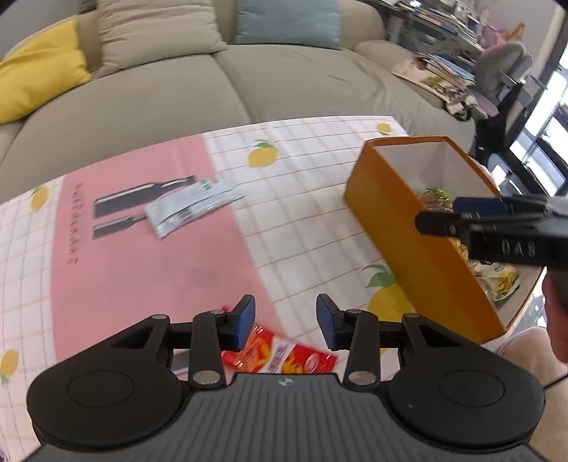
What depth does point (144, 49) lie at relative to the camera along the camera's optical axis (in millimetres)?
597

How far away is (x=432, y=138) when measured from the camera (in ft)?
1.268

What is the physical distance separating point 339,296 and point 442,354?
10.41 inches

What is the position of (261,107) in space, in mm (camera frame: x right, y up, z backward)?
(-58, 309, -576)

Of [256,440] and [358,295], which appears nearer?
[256,440]

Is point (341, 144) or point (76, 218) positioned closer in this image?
point (76, 218)

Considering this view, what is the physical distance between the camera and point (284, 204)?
0.395 m

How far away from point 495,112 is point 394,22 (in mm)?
778

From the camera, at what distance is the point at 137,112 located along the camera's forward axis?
48.8 centimetres

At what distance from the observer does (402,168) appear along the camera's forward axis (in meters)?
0.424

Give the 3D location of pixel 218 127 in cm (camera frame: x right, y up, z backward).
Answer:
(-13.8, 22.6, -50.2)

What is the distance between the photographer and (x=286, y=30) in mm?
812

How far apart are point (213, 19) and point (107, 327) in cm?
102.0

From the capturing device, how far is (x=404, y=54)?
3.161 feet

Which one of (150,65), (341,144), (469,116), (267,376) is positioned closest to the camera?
(267,376)

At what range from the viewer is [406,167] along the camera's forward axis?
42.9 centimetres

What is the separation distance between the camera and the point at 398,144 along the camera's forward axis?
1.190ft

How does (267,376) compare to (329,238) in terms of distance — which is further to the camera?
(329,238)

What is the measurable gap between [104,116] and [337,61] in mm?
781

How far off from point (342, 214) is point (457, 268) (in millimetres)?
199

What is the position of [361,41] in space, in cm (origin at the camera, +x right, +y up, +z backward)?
(40.3, 103.2, -107.6)

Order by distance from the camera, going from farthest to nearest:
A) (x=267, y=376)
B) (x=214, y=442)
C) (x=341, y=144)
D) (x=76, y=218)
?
(x=341, y=144) > (x=76, y=218) > (x=267, y=376) > (x=214, y=442)

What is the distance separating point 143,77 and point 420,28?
1506 millimetres
